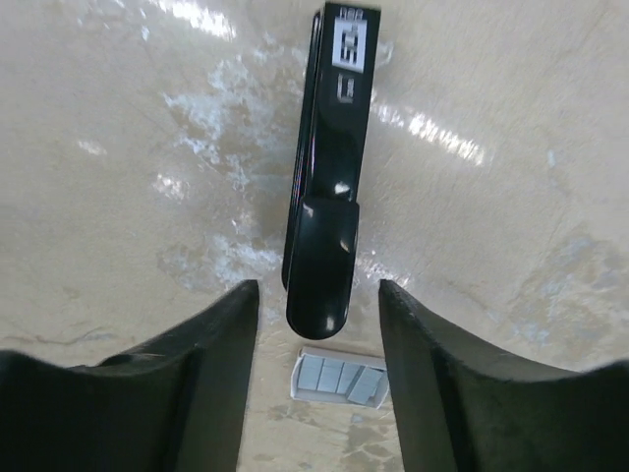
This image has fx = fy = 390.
straight-line distance the black stapler at column 329, row 178 to point column 306, row 451 (m) = 0.20
straight-line distance point column 111, row 324 to point column 290, row 26 (m) = 0.20
straight-line distance point column 380, row 200 to point column 234, row 137 (m) = 0.09
straight-line distance point column 463, row 446 to point column 449, row 223 (m) = 0.17
depth reading for the black stapler at column 329, row 178 (m) = 0.16
measured depth of point column 463, row 446 (m) = 0.06
measured depth of point column 449, row 223 (m) = 0.22
point column 306, row 451 vs point column 111, row 324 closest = point column 111, row 324
